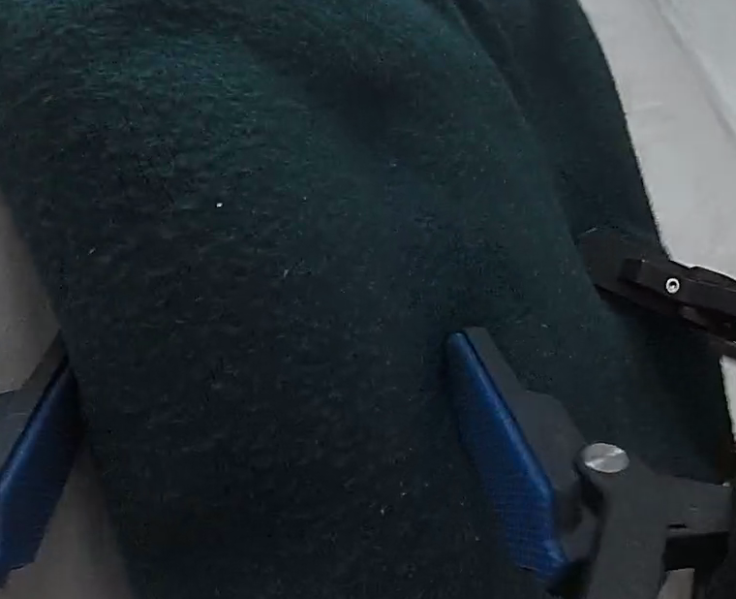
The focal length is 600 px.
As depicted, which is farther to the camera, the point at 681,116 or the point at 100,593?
the point at 681,116

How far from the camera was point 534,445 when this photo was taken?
0.08 metres

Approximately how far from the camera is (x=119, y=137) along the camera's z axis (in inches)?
3.41

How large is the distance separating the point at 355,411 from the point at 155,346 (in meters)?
0.03

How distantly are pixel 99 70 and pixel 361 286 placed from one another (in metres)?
0.06

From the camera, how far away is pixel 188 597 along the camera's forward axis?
0.304 feet

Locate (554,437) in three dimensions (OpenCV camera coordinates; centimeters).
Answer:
(2.8, 2.1, 8.4)

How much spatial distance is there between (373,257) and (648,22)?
733mm

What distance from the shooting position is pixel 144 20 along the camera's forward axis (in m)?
0.09

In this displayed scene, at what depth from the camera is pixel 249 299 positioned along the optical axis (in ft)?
0.30

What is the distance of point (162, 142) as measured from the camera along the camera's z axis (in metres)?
0.09

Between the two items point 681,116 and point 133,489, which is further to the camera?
point 681,116

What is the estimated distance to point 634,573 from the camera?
2.19 inches

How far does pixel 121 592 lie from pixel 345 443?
6.1 cm

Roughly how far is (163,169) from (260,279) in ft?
0.08

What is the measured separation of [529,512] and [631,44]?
600 mm

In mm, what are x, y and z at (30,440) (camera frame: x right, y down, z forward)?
(-46, 22, 72)

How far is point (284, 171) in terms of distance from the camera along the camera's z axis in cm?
10.0

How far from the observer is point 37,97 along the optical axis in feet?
0.28

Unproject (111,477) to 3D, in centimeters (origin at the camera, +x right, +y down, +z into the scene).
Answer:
(-4.2, 3.2, 9.2)
